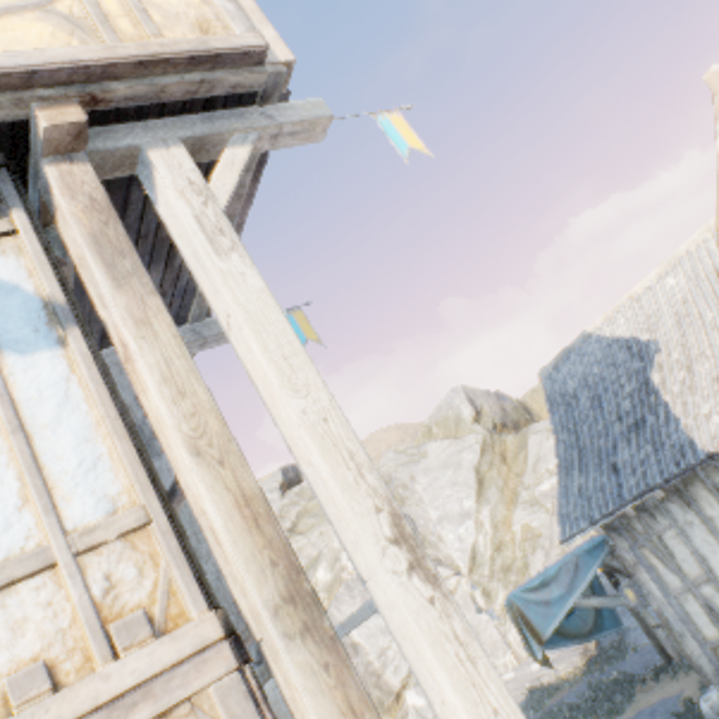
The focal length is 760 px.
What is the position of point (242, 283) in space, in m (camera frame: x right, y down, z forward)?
(-0.66, -0.45, 4.26)

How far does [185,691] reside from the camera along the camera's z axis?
3268mm

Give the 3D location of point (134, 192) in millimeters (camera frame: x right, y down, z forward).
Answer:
(-1577, -1192, 5253)

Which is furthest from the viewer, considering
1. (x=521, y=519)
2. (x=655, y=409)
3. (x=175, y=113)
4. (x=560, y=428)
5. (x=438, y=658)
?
(x=521, y=519)

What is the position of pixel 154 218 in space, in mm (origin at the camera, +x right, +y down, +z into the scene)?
(-1539, -1076, 5625)

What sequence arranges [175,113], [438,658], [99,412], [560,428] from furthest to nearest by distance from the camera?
[560,428] > [175,113] > [99,412] > [438,658]

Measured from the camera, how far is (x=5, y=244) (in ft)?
13.4

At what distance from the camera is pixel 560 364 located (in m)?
15.9

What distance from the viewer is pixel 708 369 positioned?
40.3 feet

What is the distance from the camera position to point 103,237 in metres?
4.09

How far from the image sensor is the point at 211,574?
6.16 metres

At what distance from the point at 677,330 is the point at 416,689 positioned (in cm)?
2541

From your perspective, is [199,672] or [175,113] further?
[175,113]

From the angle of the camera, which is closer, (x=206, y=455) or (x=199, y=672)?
(x=199, y=672)

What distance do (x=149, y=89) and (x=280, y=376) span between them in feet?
6.39

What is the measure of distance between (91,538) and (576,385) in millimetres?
12860

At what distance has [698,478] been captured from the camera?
483 inches

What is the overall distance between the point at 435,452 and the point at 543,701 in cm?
1788

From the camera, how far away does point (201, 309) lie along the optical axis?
713 centimetres

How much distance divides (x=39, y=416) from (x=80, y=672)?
1.17 m

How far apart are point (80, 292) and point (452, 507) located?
32739 millimetres

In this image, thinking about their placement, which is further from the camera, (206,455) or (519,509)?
(519,509)

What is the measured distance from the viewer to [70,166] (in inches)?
168
